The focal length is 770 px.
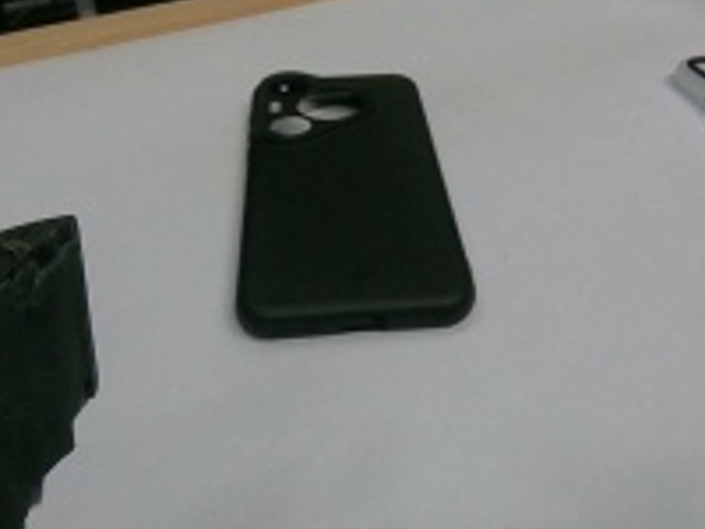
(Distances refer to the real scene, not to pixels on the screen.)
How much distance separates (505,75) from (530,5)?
0.098 meters

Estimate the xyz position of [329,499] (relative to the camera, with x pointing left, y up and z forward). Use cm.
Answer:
(0.6, -6.1, 20.2)

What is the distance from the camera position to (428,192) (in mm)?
289

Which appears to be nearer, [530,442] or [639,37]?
[530,442]

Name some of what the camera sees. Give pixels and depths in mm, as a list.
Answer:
- black phone case (347, 202): 284 mm

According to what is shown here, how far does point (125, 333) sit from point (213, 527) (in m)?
0.079

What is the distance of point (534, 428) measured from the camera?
0.216 m

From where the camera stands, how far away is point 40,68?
39.8cm

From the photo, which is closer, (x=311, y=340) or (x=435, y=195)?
(x=311, y=340)

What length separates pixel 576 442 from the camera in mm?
213

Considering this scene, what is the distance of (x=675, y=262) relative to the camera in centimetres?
26.9

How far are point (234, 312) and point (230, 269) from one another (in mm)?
27

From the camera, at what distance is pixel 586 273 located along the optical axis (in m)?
0.266

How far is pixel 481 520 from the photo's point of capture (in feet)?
0.643

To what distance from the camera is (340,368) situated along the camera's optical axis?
0.776 feet

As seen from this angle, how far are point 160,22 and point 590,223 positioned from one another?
1.066 feet

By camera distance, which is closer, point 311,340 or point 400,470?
point 400,470

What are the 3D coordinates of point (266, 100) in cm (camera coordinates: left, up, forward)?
(3.8, 7.4, 34.2)
